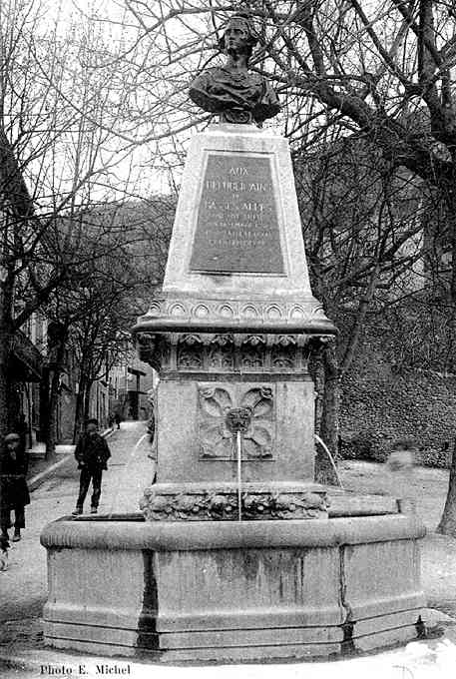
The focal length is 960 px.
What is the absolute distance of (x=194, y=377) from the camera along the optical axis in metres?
7.45

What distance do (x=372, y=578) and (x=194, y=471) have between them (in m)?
1.58

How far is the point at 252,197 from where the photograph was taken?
816cm

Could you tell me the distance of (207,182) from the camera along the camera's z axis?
8164 mm

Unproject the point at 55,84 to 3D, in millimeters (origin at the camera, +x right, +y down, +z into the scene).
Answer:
(-3322, -4906, 18469)

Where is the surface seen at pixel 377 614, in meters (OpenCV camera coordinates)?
(1.04, 1.92, 6.70)

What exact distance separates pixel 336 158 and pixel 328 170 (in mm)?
2587

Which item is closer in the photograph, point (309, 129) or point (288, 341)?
point (288, 341)

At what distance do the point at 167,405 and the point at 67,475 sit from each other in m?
19.8

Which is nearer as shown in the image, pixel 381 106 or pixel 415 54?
pixel 381 106

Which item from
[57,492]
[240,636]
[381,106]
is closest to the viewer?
[240,636]

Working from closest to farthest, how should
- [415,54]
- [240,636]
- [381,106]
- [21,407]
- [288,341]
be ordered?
[240,636], [288,341], [381,106], [415,54], [21,407]

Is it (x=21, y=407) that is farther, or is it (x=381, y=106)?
(x=21, y=407)

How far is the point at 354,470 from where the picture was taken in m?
30.1

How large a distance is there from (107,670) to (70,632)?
84 centimetres

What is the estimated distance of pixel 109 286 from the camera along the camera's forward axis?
31.9 metres

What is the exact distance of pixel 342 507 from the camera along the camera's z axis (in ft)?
29.0

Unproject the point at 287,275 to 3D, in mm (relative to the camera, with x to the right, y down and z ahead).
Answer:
(495, -533, 7941)

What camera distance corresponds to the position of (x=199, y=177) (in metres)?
8.18

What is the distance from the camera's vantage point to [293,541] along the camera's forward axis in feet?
21.2

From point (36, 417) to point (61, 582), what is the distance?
38110 millimetres

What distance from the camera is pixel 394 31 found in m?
14.4

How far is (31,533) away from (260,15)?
880 cm
